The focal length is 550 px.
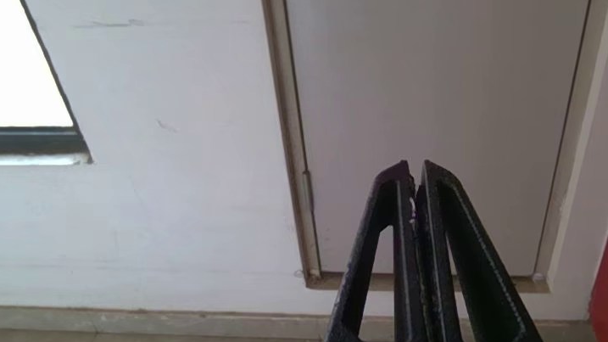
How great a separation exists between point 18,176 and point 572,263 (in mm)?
1253

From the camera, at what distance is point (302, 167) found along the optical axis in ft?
3.88

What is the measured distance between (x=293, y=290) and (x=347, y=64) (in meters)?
0.62

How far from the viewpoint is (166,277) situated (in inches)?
56.19

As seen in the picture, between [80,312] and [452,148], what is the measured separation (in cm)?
111.2

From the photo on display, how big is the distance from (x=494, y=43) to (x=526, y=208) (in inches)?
15.12

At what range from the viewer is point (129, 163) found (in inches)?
48.05

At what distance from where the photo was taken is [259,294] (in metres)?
1.41

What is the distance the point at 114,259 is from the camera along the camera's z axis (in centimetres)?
141.9

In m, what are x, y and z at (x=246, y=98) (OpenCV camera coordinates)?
(-0.103, -0.136, 1.071)

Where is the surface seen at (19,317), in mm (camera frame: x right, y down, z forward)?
(-788, 413, 1610)

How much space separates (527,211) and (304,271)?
1.772 feet

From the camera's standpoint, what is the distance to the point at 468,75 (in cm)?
98.7

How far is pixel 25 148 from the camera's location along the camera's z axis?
1.30 m

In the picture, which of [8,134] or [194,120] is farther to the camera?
[8,134]

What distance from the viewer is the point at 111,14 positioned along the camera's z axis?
40.42 inches

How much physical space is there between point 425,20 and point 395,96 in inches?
6.07

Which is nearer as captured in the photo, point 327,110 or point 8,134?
point 327,110

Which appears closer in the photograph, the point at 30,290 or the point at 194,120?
the point at 194,120

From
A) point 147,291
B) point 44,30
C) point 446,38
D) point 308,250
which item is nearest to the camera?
point 446,38

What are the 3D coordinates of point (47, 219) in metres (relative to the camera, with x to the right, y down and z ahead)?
(-0.601, 0.116, 1.371)

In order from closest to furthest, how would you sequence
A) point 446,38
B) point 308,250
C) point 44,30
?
point 446,38
point 44,30
point 308,250

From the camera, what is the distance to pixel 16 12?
3.792 feet
